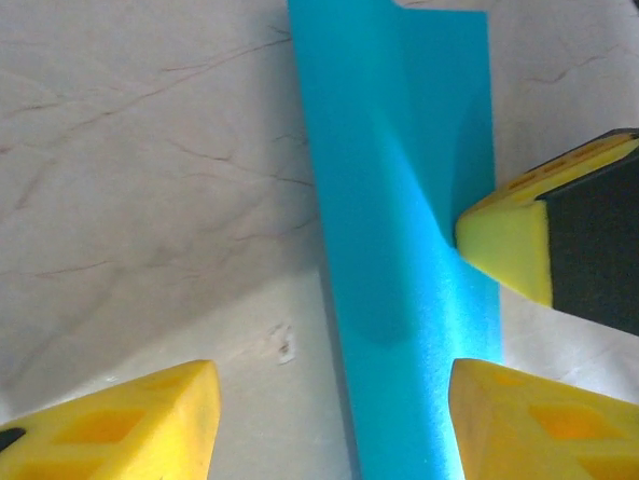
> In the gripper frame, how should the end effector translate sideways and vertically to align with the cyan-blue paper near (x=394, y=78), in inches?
right: 0.7 in; up: 2.3 in
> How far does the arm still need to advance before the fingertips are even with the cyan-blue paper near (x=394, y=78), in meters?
0.052 m
